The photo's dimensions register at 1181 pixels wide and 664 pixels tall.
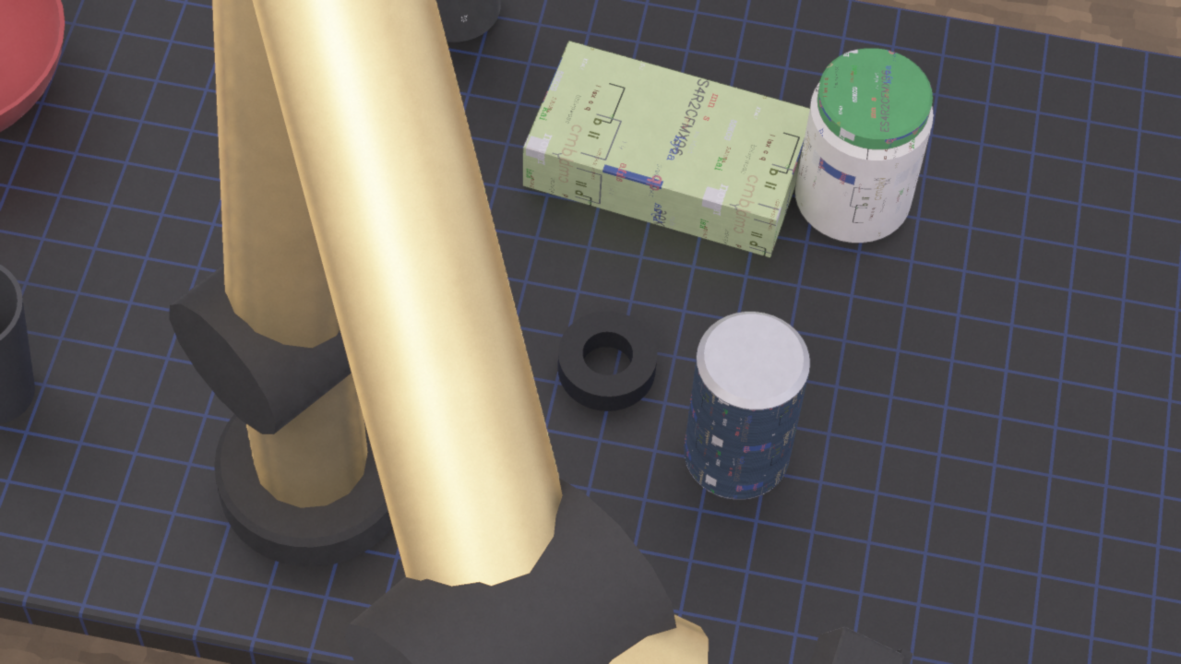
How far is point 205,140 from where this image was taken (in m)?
1.583

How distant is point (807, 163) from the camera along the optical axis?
1518 millimetres

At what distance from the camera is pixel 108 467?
4.767ft

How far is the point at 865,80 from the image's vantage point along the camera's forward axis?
1.476 metres

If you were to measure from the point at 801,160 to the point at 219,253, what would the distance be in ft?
1.264

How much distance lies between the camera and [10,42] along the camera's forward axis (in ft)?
5.277

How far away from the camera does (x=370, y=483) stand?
4.637ft

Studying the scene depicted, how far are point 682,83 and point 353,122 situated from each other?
0.712 meters

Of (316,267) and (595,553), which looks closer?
(595,553)

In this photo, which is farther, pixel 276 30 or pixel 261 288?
pixel 261 288

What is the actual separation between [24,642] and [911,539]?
0.955 m

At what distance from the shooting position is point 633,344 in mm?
1488

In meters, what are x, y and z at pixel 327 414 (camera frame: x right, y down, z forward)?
(-0.148, 0.046, 1.318)

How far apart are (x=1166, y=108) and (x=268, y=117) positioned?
801 millimetres

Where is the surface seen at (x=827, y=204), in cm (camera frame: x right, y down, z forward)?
(15.3, -8.3, 152.4)

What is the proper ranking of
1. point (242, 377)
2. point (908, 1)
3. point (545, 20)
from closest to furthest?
point (242, 377), point (545, 20), point (908, 1)

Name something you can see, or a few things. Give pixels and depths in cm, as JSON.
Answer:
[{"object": "jar", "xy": [864, 145], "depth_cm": 146.2}]

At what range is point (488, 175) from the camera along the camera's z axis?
5.168ft
